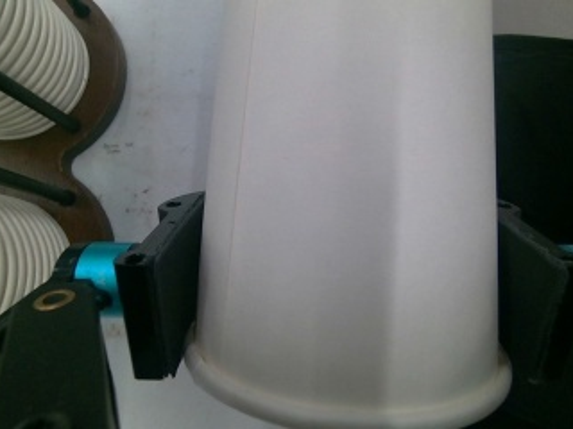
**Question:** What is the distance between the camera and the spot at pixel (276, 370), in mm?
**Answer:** I'd say 69 mm.

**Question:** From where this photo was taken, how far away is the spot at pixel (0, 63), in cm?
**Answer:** It's 15.2 cm away.

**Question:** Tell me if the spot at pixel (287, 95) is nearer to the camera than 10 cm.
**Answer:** yes

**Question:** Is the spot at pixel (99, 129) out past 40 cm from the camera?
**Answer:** no

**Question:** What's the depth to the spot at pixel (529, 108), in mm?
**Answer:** 337 mm from the camera.

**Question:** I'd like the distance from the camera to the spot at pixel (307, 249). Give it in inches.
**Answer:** Estimated at 2.7 in.

